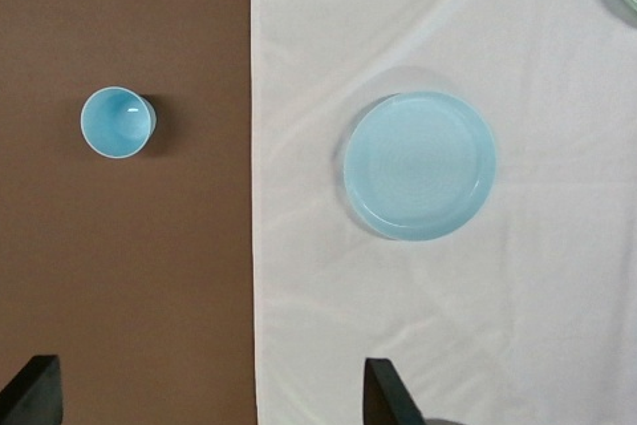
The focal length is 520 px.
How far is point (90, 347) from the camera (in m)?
0.690
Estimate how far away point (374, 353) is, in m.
0.685
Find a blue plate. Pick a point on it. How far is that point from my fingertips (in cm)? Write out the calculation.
Where the fingertips would meet: pixel (212, 387), depth ~ 16.4 cm
Blue plate: pixel (420, 165), depth ~ 63.1 cm
Ahead = object depth - fingertip depth = 63.1 - 16.4 = 46.7 cm
Right of the fingertips ~ 22.6 cm
Down from the fingertips ~ -9.6 cm
Total distance = sqrt(ahead**2 + right**2 + down**2) = sqrt(46.7**2 + 22.6**2 + (-9.6)**2) = 52.8 cm
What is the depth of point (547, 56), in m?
0.610
